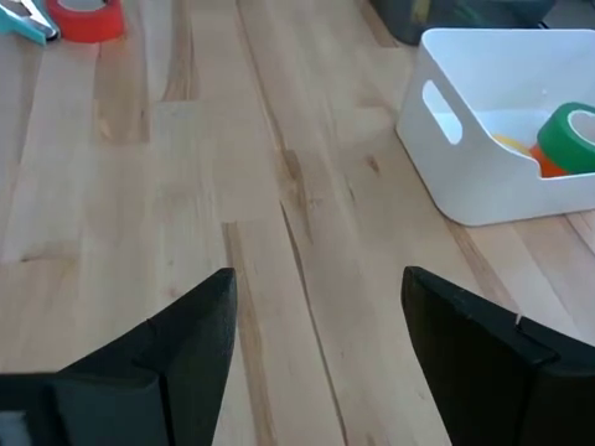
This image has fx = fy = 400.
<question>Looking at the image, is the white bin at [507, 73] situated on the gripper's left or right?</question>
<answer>right</answer>
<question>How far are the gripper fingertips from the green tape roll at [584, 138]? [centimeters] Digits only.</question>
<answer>30</answer>
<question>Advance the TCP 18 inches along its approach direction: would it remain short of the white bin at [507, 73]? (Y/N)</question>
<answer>N</answer>
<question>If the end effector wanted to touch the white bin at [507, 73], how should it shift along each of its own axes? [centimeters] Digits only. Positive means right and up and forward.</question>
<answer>18, 6, 29</answer>
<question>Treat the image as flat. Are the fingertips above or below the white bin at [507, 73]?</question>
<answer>below</answer>
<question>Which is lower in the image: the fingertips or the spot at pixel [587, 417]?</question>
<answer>the spot at pixel [587, 417]</answer>
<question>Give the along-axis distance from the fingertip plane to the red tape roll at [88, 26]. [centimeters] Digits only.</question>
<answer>30</answer>
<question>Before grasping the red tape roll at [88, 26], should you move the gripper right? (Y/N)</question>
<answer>N</answer>
